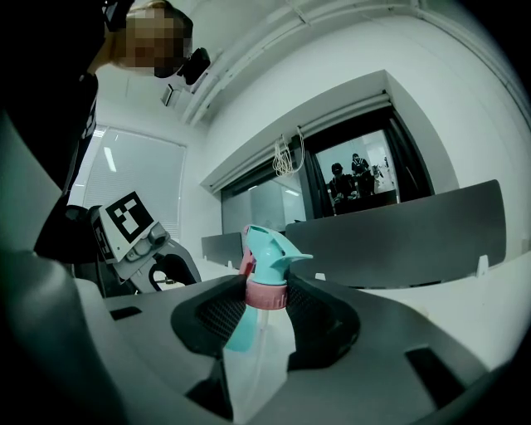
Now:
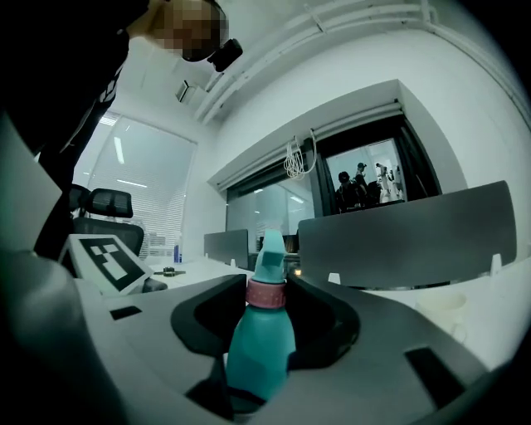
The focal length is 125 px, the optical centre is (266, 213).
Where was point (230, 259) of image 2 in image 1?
[227, 261]
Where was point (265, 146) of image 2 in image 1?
[254, 146]
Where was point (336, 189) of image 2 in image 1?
[328, 182]
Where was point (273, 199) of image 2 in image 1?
[268, 195]
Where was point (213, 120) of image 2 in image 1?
[201, 122]
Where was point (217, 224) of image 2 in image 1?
[214, 225]
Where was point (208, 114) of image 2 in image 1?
[195, 116]
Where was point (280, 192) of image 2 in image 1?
[274, 187]
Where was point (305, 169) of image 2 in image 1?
[294, 167]
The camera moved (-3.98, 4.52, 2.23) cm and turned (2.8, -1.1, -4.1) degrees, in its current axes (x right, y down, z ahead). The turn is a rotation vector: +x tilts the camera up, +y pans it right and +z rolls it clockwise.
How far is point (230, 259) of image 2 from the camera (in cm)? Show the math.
Match in image 1: (227, 261)
Lens distortion: small
Without the rotation = (227, 261) rotated by (-2.8, 1.1, 4.1) degrees = (225, 265)
Shift in y = 265 - 259 = 6 px, too small to triangulate
Depth by eye: about 84.3 cm
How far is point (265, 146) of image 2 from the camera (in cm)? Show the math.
Match in image 1: (254, 146)
Lens distortion: small
Without the rotation = (254, 146) rotated by (-2.8, 1.1, 4.1) degrees = (261, 153)
Shift in y = 153 - 146 = 7 px, too small to triangulate
Depth by eye: about 104.1 cm
